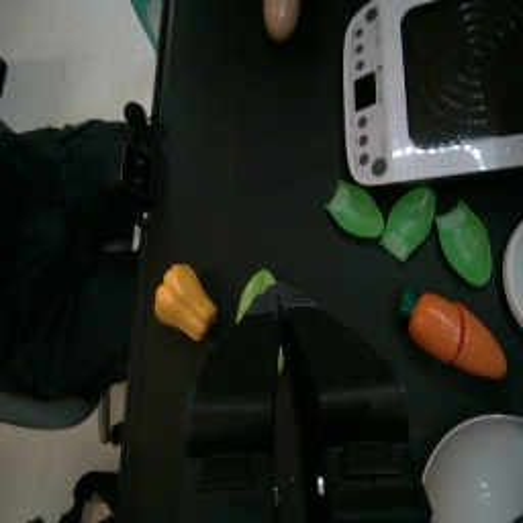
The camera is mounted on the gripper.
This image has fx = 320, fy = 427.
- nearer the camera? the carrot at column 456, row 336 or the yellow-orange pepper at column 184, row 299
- the carrot
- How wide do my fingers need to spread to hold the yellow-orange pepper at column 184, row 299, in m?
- 0.060 m
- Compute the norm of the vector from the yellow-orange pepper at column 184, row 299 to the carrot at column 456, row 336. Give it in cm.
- 23.8 cm
